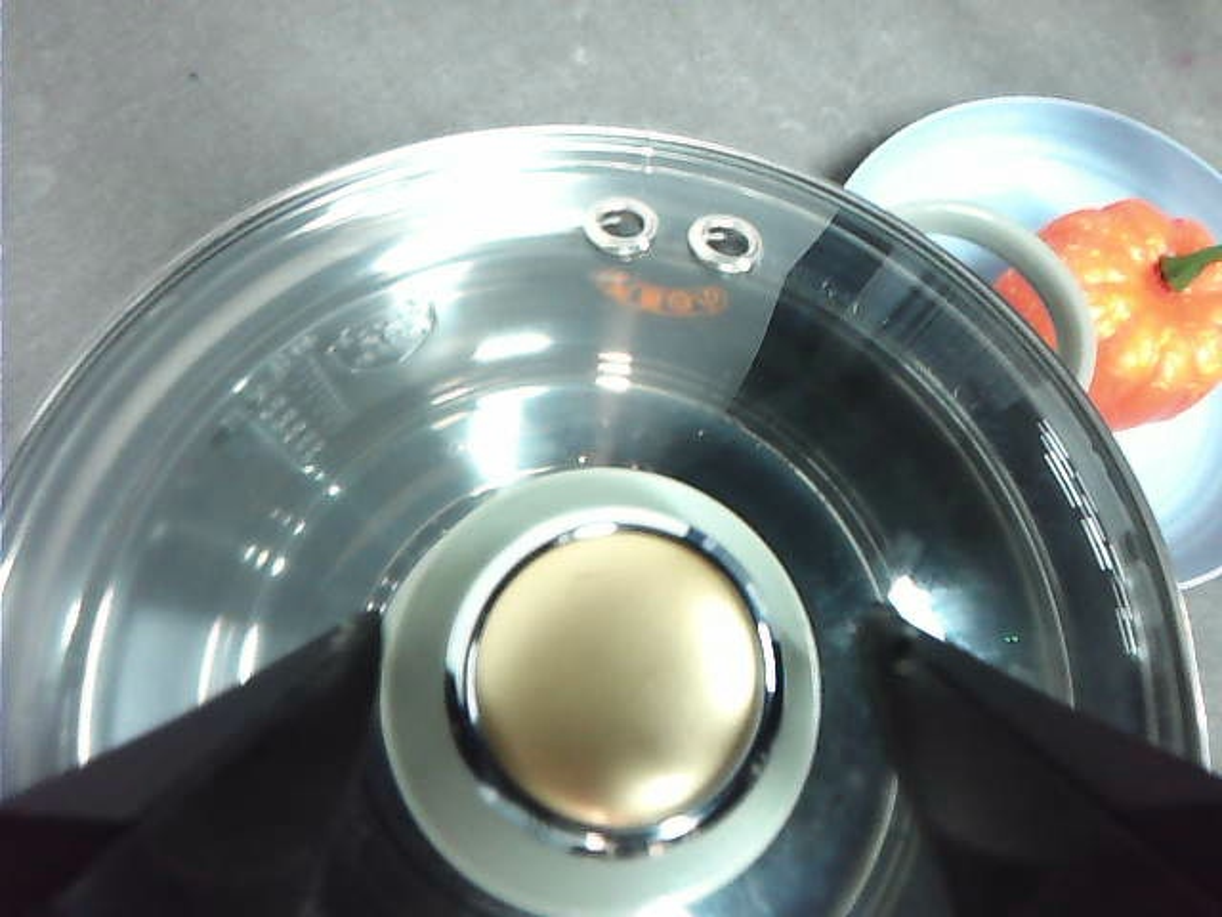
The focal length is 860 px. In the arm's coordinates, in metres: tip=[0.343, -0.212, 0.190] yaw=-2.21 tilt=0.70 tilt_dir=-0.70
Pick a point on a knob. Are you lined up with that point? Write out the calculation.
Knob: at (623, 684)
Going straight down, the gripper lands at: (624, 634)
Offset right in the image ≈ -0.001 m
Offset up in the image ≈ -0.008 m
Image right, in the arm's axes = (cos(yaw), sin(yaw)) = (cos(-2.21), sin(-2.21)) = (-0.597, -0.803)
Image up, in the arm's axes = (-sin(yaw), cos(yaw)) = (0.803, -0.597)
Move = offset right × image right + offset up × image up = -0.001 × (-0.597, -0.803) + (-0.008) × (0.803, -0.597) = (-0.006, 0.006) m
New position = tip + move = (0.343, -0.212) + (-0.006, 0.006) = (0.337, -0.206) m
Distance to move = √((-0.006)² + 0.006²) = 0.008 m
Lined up (within 0.02 m)? 0.008 < 0.02, so yes
